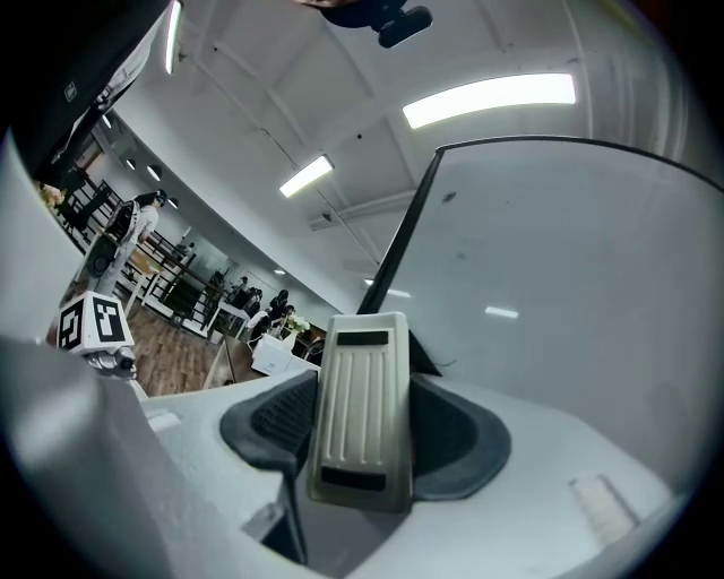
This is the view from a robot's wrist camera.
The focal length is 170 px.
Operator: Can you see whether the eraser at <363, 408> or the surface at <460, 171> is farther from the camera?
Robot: the surface at <460, 171>
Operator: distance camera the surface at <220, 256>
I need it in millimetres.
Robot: 4141 millimetres
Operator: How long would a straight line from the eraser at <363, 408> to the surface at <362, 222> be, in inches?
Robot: 156.9 inches
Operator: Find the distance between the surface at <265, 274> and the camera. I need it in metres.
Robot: 4.845 metres
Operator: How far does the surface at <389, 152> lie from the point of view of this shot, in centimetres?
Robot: 217.1 centimetres
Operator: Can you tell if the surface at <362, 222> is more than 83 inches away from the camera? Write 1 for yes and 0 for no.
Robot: 1
